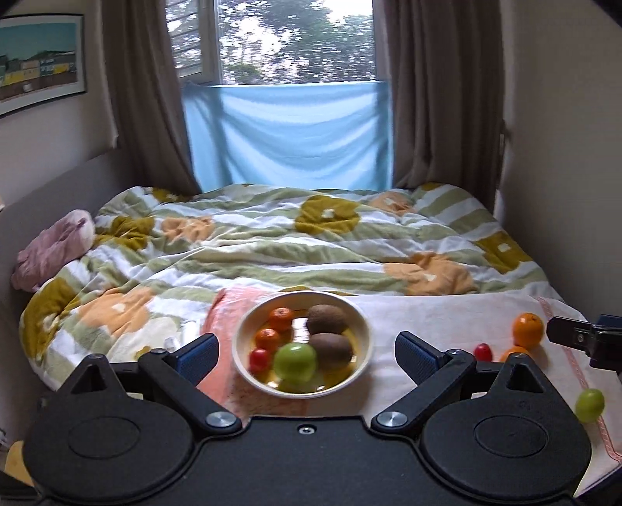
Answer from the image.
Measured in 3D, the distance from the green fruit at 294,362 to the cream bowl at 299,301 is 14.7 cm.
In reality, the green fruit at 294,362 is 5.4 cm wide.
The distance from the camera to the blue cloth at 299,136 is 148.9 cm.
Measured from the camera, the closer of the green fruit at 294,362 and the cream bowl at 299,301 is the green fruit.
